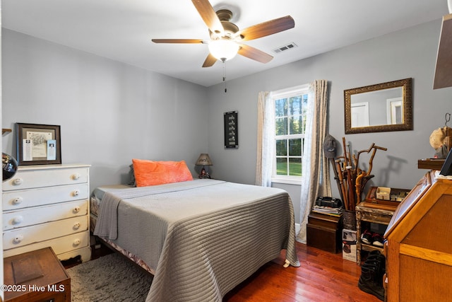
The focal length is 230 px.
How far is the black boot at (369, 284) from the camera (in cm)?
200.8
